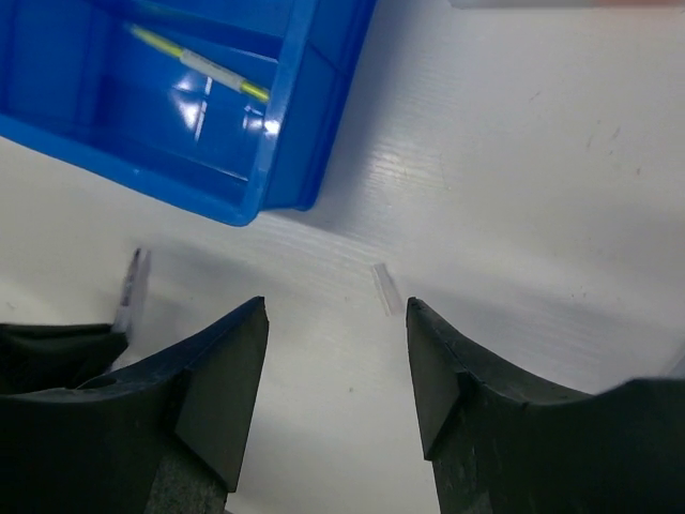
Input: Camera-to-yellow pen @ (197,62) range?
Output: 26.9 centimeters
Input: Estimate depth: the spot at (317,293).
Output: 27.8 centimeters
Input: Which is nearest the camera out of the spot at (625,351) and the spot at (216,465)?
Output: the spot at (216,465)
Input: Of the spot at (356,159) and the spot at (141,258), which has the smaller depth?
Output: the spot at (356,159)
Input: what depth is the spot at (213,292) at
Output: 30.1 centimeters
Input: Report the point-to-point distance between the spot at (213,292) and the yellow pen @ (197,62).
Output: 15.5 centimeters
